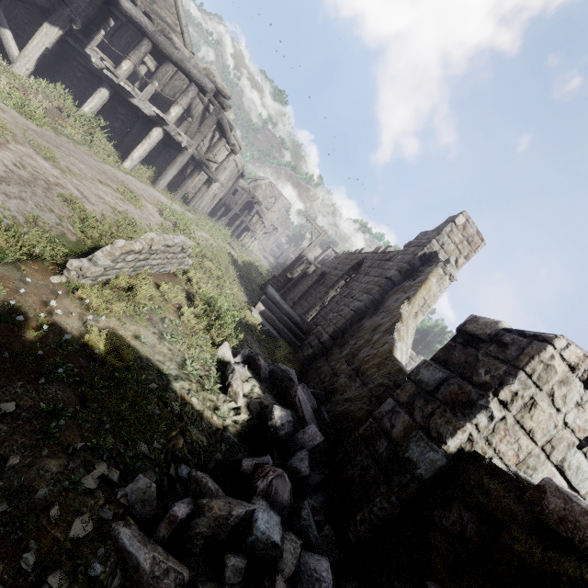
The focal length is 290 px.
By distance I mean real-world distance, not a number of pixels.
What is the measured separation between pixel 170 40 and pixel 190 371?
14185 mm

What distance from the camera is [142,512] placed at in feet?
8.29

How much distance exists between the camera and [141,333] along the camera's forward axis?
4383 millimetres

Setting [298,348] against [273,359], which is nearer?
[273,359]

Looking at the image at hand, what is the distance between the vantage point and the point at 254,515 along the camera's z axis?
2.79 metres

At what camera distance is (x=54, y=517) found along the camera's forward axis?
208cm

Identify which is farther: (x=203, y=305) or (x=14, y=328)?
(x=203, y=305)

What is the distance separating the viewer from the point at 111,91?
1141cm

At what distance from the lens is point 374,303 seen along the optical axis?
8969 mm

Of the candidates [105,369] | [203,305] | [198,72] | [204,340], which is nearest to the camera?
[105,369]

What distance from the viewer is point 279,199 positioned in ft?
180

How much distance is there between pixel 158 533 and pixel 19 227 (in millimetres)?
3934

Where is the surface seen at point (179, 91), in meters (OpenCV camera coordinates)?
(-5.46, -9.67, 14.04)

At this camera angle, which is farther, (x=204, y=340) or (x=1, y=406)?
(x=204, y=340)

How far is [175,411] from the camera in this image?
374 centimetres

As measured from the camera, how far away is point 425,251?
29.1 feet

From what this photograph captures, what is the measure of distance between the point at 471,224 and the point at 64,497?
10385 millimetres

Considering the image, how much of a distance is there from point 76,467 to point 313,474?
3.12 m

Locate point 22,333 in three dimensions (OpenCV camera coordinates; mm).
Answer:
(-2695, 397, 2918)

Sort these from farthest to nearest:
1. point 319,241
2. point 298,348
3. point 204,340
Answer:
point 319,241
point 298,348
point 204,340

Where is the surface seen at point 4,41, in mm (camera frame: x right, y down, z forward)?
(-9128, -7941, 9258)

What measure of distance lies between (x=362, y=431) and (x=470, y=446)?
1.59 meters

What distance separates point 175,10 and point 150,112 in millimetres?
6307
